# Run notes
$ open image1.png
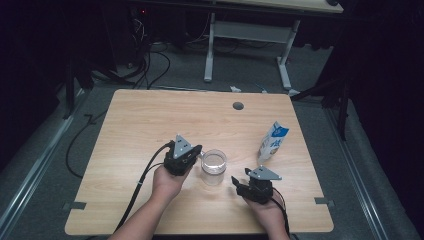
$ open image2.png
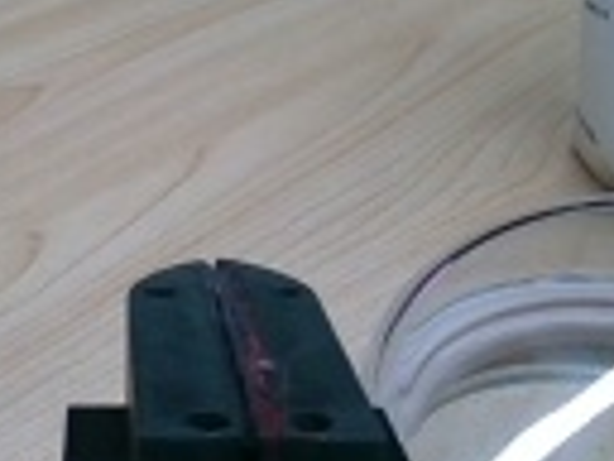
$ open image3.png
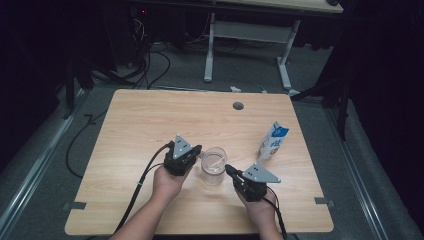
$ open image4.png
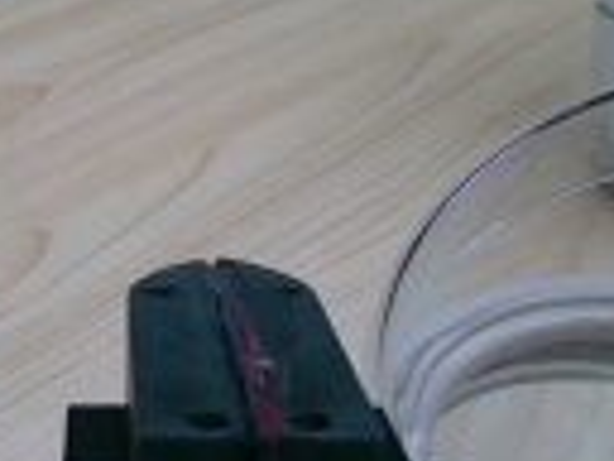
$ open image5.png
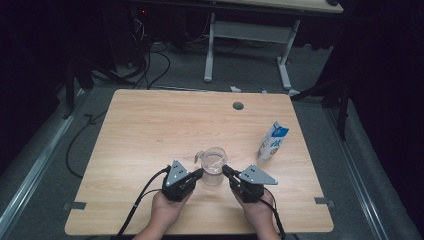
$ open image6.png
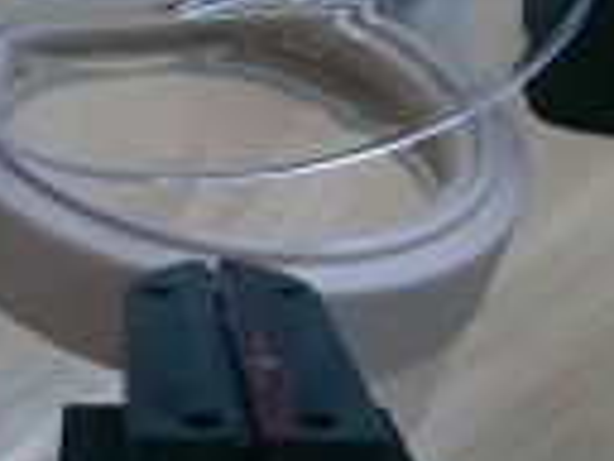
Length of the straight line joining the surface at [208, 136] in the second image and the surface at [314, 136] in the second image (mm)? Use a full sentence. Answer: The real-world distance between the surface at [208, 136] in the second image and the surface at [314, 136] in the second image is approximately 34 mm.
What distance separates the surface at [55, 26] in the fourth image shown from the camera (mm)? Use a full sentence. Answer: The depth of the surface at [55, 26] in the fourth image shown is 376 mm.
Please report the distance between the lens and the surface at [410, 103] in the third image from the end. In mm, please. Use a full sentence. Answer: The estimated depth of the surface at [410, 103] in the third image from the end from the camera is 364 mm.
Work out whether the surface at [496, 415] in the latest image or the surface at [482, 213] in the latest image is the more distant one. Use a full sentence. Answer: Between the surface at [496, 415] in the latest image and the surface at [482, 213] in the latest image, the greater distance from the camera belongs to the surface at [496, 415] in the latest image.
